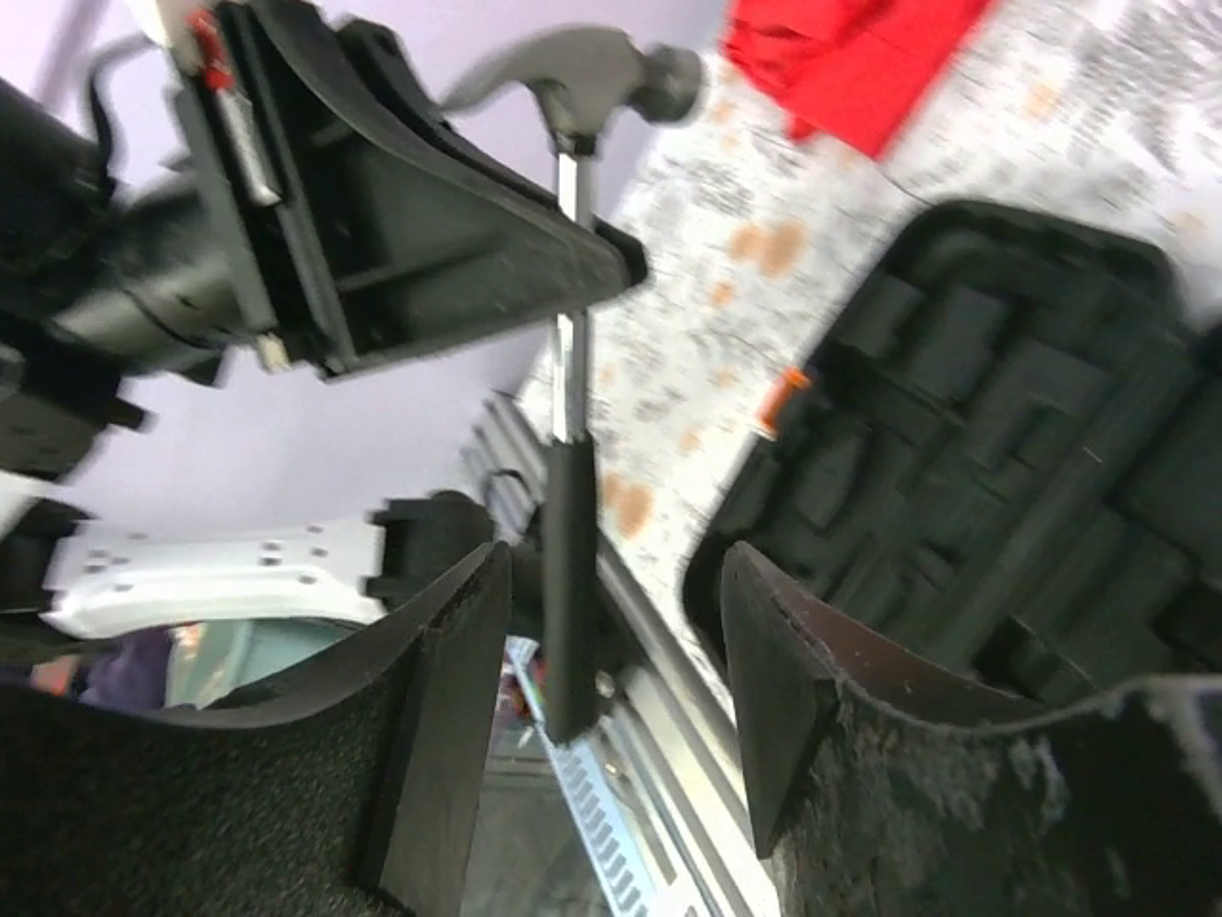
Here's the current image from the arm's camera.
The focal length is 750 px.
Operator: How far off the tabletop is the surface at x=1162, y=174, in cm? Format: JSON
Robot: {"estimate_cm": 0}
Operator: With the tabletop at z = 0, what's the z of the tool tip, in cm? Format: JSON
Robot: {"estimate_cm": 22}
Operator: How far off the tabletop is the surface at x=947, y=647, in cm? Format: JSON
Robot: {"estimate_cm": 3}
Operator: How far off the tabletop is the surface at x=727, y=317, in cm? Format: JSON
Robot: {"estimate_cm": 0}
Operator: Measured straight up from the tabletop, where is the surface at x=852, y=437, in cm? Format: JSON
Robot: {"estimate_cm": 2}
